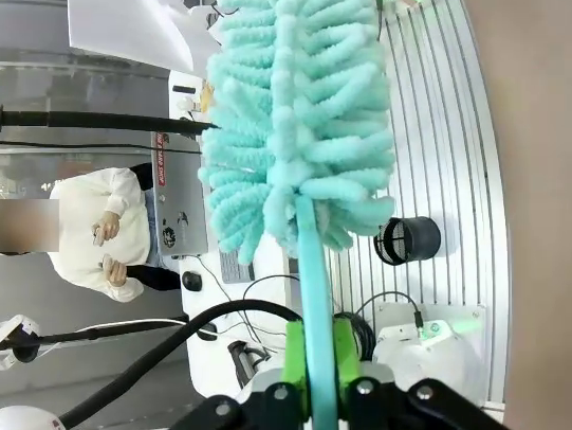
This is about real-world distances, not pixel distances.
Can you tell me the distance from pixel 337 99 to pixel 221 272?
912 mm

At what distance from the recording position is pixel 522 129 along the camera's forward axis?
1.316 ft

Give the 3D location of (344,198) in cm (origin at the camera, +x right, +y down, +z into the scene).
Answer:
(2.2, -0.6, 14.2)

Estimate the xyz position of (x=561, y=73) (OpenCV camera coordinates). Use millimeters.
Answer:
(324, -171, 349)

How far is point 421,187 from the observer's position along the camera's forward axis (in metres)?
0.556

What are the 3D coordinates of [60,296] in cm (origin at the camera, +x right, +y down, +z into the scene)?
(-120.2, 41.8, 178.3)

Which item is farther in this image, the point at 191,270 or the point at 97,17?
the point at 191,270

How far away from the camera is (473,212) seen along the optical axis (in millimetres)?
487

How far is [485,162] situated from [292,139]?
1.397 ft

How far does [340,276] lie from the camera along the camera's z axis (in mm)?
675

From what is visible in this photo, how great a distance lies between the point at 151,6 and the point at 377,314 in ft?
2.783

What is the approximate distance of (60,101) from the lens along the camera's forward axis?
6.786 feet

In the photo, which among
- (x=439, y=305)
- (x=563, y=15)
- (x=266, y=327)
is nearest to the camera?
(x=563, y=15)

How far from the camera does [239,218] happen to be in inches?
6.29

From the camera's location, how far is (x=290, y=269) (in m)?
0.776

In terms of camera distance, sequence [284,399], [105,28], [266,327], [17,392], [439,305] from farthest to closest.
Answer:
[17,392]
[266,327]
[105,28]
[439,305]
[284,399]

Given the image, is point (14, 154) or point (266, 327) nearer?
point (266, 327)

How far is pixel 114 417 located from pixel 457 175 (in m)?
2.109

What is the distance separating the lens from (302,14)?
0.151 meters

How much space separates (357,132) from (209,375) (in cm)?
105.1

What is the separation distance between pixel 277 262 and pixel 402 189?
1.104ft

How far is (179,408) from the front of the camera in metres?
2.027

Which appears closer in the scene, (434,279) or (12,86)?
(434,279)
